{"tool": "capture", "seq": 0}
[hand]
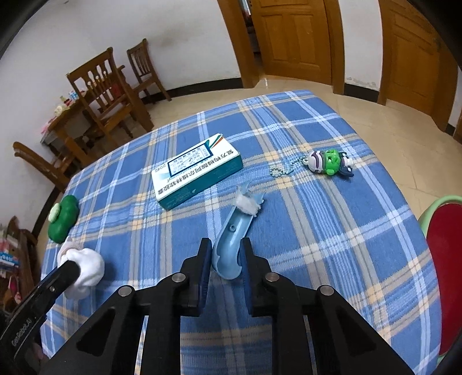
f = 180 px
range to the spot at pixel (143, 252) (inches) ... 6
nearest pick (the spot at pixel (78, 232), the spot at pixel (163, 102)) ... spot at pixel (78, 232)
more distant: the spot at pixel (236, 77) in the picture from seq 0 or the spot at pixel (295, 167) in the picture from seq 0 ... spot at pixel (236, 77) in the picture from seq 0
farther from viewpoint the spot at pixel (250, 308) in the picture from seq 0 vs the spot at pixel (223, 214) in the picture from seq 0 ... spot at pixel (223, 214) in the picture from seq 0
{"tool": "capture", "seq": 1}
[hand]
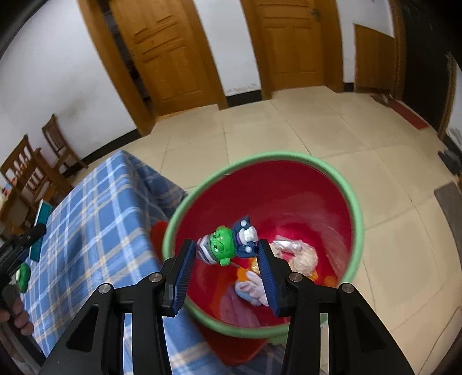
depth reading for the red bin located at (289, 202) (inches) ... 12
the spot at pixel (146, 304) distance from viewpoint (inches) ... 2
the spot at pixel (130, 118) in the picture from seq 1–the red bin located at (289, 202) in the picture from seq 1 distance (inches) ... 75
